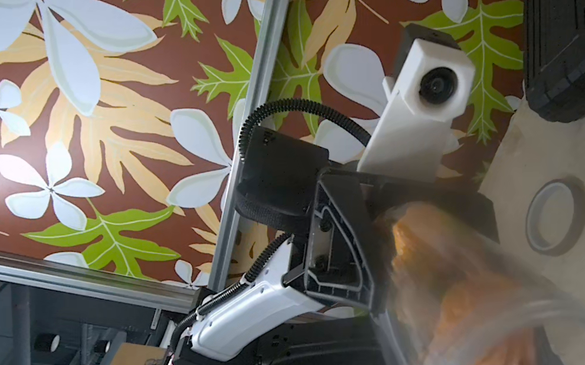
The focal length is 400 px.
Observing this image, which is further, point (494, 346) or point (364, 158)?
point (364, 158)

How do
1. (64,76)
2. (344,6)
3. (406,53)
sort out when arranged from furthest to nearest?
(64,76)
(344,6)
(406,53)

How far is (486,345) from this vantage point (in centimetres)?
8.5

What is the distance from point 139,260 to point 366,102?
1.605 ft

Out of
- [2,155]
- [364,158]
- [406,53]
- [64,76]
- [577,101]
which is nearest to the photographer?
[406,53]

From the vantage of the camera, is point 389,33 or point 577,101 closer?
point 577,101

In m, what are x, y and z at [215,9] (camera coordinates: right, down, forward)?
(-0.099, -0.225, 0.635)

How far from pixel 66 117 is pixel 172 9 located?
0.744 feet

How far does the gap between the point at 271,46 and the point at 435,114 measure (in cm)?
45.0

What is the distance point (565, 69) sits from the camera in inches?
16.02

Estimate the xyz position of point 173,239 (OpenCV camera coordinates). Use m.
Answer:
(-0.202, 0.099, 0.780)

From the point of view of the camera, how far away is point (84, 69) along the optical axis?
2.231 feet

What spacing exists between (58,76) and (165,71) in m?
0.146

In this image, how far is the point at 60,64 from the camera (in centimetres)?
68.0

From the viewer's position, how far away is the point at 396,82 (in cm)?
21.6

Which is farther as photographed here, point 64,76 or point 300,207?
point 64,76

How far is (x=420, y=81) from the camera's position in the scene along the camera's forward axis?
200 millimetres

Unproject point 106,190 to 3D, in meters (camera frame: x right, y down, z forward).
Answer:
(-0.292, 0.017, 0.750)

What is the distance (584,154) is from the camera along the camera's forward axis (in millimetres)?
423

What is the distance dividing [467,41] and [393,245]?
0.572 metres

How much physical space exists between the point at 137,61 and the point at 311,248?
0.537m

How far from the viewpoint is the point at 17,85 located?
69.5cm

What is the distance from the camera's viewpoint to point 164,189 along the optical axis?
74.5 cm
